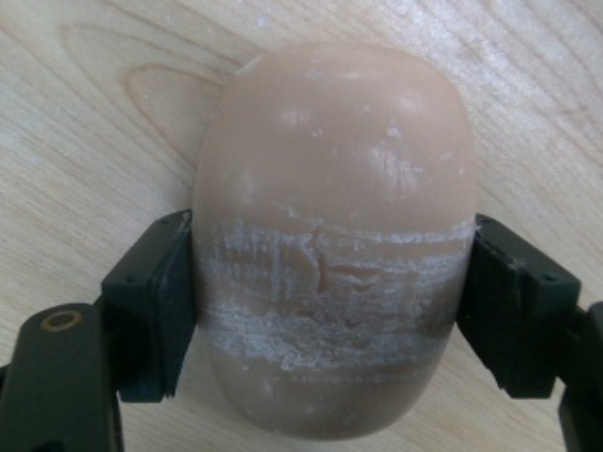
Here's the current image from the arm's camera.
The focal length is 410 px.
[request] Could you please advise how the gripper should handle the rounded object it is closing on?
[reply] Please grip it gently but firmly on both sides, as its smooth, rounded shape could slip and its surface is already cracked.
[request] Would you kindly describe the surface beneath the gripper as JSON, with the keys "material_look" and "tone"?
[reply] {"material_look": "wood grain", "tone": "light"}
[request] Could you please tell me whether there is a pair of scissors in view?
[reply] No, there are no scissors in view.
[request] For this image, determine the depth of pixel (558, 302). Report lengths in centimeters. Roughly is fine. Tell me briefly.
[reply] The camera is 7 centimeters from pixel (558, 302).
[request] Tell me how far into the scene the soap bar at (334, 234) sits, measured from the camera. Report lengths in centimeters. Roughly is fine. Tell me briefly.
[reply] Estimated at 7 centimeters.
